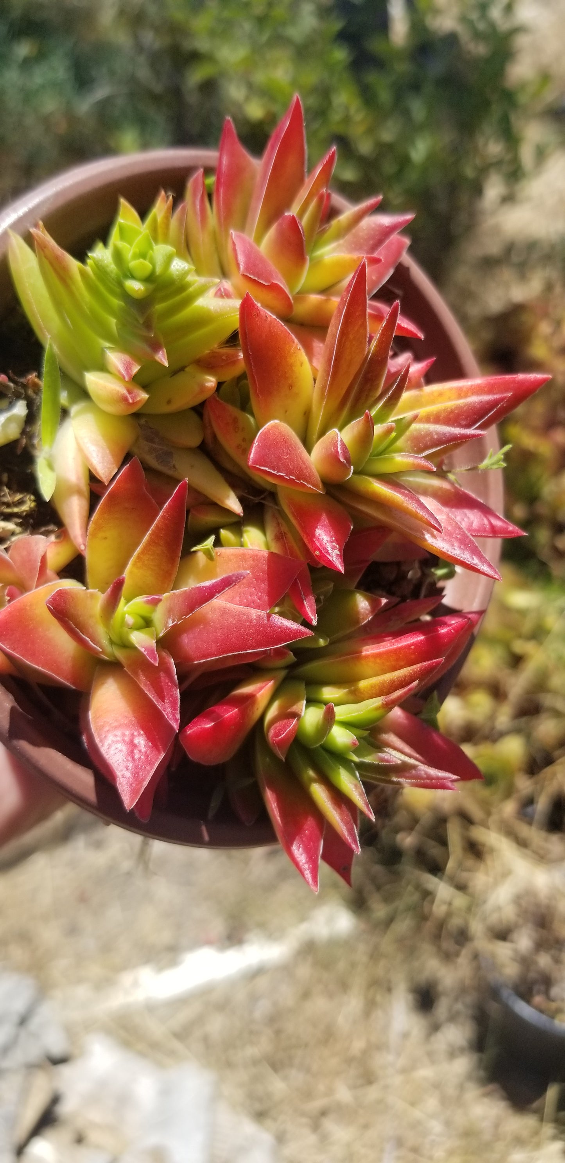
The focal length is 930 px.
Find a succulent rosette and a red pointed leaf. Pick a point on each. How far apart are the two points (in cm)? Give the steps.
Succulent rosette: pixel (124, 354), depth ≈ 16.3 cm
Red pointed leaf: pixel (385, 651), depth ≈ 16.5 cm
Difference in the image plane ≈ 6.9 cm
Depth difference = 16.5 - 16.3 = 0.2 cm
Total distance = √(difference in the image plane² + depth difference²) = √(6.9² + 0.2²) = 6.9 cm
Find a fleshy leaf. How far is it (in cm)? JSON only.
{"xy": [341, 356], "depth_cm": 15.7}
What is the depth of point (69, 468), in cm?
16.7
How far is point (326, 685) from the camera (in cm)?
17.0
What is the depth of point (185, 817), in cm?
17.9
